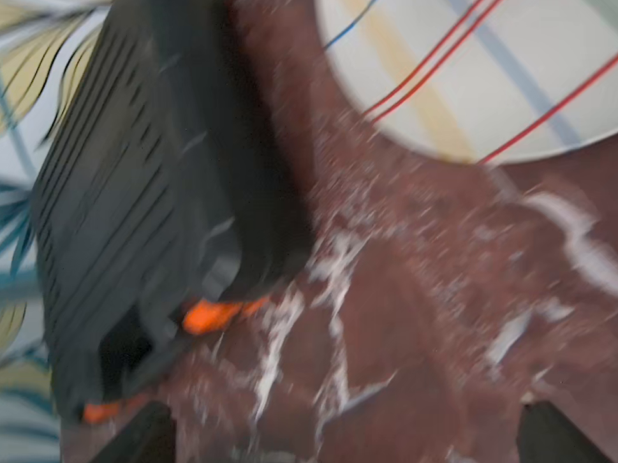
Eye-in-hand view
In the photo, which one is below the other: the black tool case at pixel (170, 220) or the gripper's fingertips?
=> the gripper's fingertips
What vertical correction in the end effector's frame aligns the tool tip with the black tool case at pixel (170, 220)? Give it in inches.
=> 2.7 down
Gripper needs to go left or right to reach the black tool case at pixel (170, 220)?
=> left
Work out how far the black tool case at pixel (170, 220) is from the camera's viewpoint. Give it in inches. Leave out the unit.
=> 11.6
